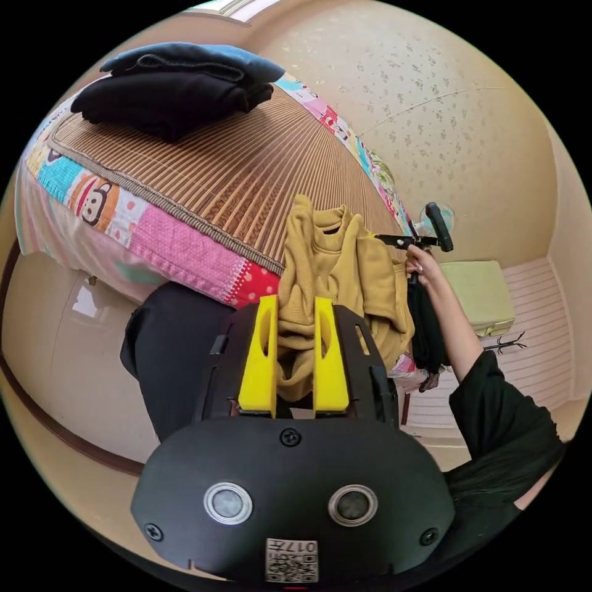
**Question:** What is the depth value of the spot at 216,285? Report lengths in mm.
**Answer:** I'd say 201 mm.

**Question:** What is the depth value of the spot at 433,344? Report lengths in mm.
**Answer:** I'd say 635 mm.

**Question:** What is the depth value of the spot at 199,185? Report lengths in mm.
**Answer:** I'd say 178 mm.

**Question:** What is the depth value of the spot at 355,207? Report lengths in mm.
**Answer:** I'd say 524 mm.

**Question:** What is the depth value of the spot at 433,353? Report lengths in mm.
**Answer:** I'd say 640 mm.

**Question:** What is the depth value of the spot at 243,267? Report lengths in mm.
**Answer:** I'd say 213 mm.

